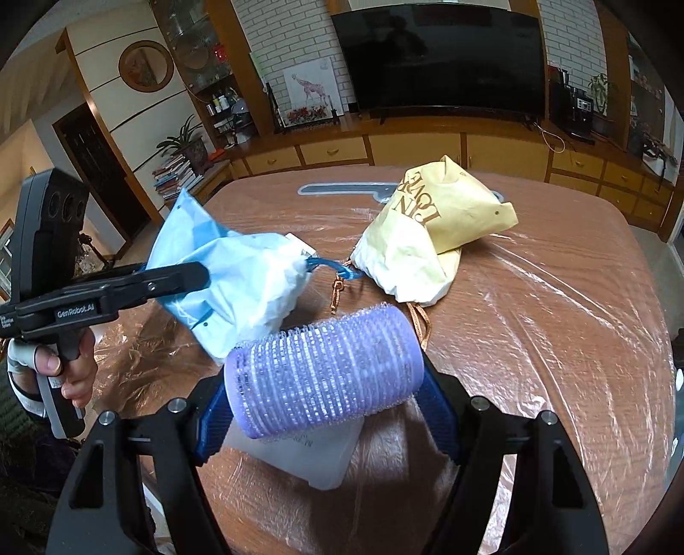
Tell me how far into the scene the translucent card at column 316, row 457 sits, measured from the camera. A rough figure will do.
12 cm or so.
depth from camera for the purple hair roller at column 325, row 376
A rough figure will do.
Looks like 8 cm.
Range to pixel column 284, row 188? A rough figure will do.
That's 38 cm.
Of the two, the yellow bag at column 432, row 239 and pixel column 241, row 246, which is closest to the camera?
The nearer one is pixel column 241, row 246.
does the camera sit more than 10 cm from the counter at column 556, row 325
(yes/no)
yes
